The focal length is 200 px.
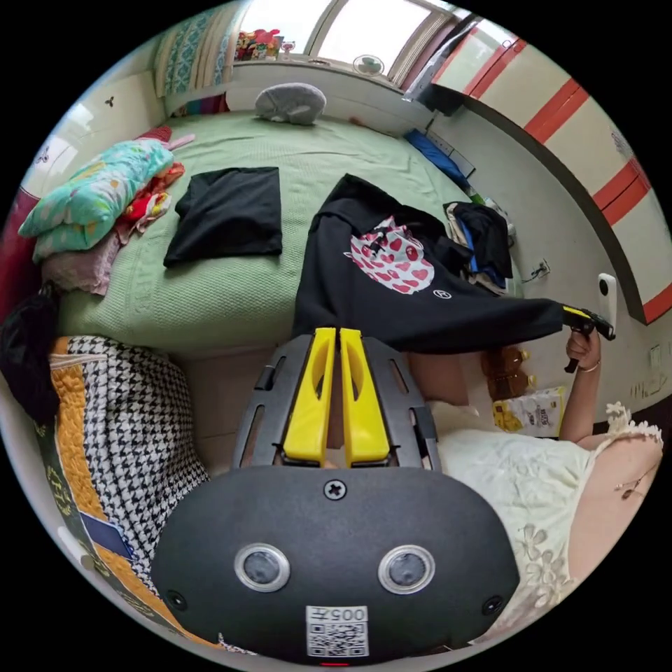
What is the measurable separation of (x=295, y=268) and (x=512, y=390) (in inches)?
62.09

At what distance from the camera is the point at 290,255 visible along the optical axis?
46.0 centimetres

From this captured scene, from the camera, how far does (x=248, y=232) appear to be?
0.402m

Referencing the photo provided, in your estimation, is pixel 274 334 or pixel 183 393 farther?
pixel 183 393

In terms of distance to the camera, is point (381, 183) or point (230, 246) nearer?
point (230, 246)

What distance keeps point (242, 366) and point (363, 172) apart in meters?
0.977

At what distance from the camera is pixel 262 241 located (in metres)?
0.419

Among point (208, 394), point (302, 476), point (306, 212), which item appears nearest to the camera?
point (302, 476)

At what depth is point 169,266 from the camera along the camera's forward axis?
34.0 centimetres

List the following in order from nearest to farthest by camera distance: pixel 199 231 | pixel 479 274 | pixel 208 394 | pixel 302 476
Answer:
pixel 302 476
pixel 199 231
pixel 479 274
pixel 208 394

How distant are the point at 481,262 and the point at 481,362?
1087 mm

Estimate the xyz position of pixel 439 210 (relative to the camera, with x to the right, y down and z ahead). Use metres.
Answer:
(0.470, -0.619, 0.735)

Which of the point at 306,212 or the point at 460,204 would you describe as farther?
the point at 460,204

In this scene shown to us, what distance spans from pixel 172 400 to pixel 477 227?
1206 mm

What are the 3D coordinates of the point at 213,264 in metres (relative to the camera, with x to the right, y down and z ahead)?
(-0.294, -0.180, 0.384)

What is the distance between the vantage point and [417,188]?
753 mm

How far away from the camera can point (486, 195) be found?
3.265 feet

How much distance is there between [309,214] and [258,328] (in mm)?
362

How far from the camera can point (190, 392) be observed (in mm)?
651

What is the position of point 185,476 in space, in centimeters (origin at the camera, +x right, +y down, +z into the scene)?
(-48.8, 42.4, 41.4)

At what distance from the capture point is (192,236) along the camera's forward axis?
0.342m

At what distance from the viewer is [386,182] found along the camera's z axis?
0.684 metres

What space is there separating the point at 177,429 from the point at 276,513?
674 millimetres
